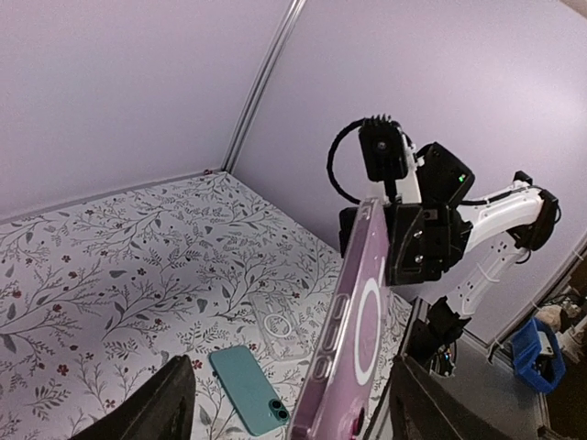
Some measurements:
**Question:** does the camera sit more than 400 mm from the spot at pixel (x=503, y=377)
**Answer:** yes

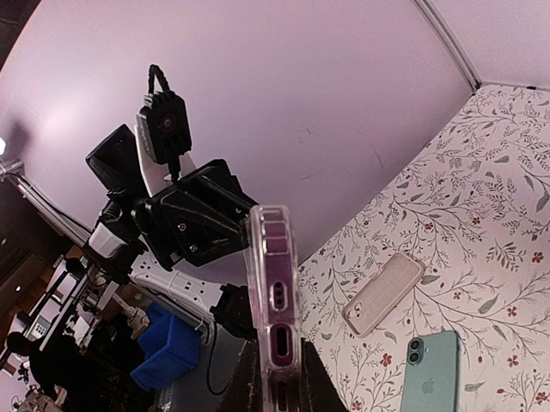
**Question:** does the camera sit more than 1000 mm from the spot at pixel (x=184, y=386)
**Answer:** no

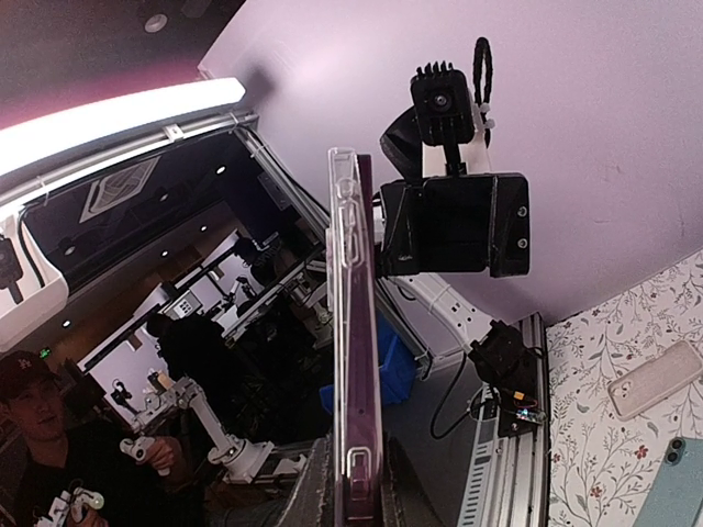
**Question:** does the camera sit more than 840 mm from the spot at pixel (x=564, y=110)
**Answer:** no

